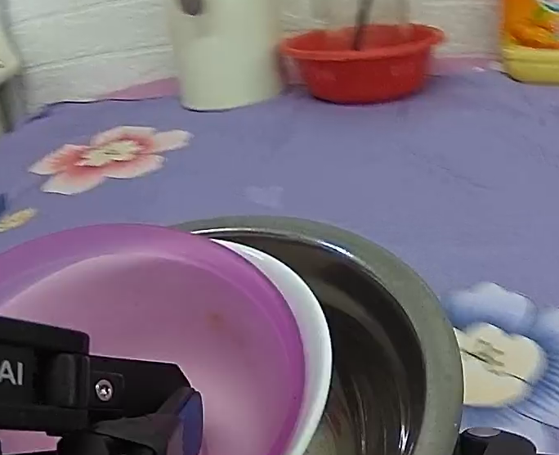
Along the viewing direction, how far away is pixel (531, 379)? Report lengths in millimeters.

Around 249 millimeters.

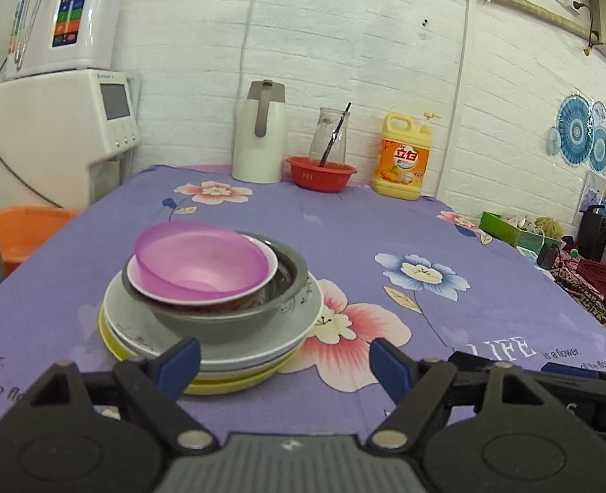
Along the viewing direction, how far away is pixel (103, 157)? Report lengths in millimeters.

Around 639 millimeters.

